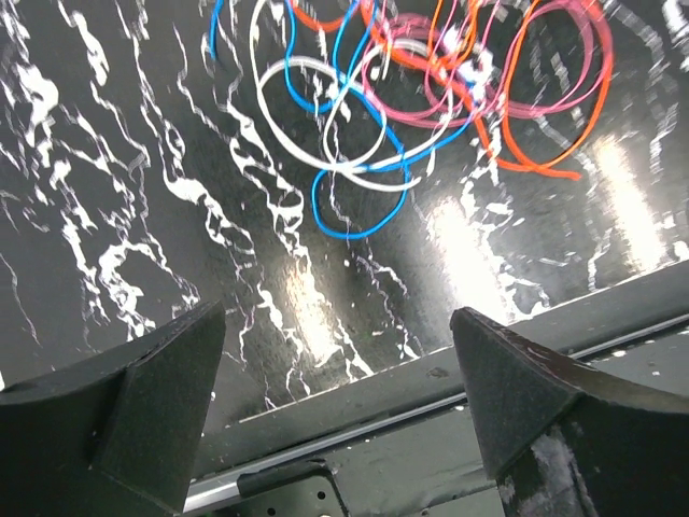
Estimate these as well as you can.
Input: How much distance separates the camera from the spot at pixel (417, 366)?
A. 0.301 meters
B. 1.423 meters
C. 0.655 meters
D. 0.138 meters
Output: A.
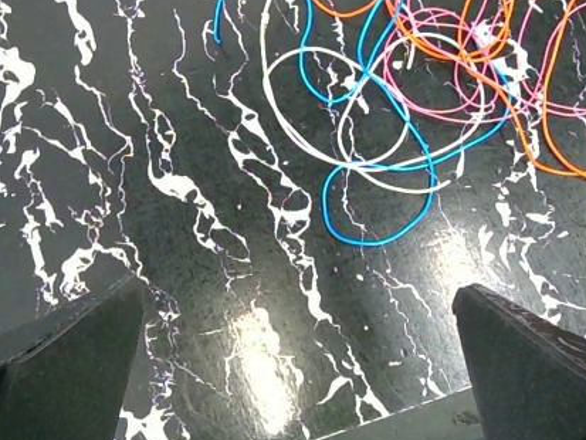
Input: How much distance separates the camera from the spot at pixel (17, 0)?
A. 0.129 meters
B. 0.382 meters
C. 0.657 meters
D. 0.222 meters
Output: B.
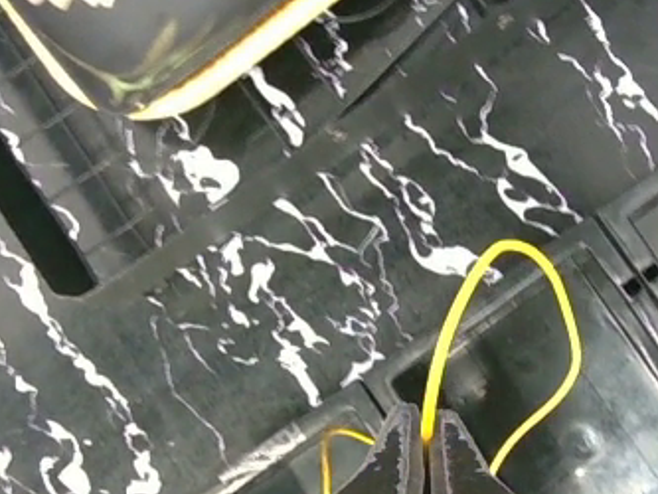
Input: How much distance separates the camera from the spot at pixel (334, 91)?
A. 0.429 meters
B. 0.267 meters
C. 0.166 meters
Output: A.
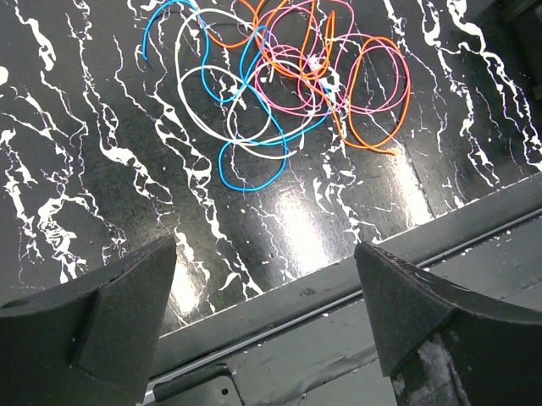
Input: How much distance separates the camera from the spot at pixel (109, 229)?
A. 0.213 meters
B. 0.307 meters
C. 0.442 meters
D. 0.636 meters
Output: B.
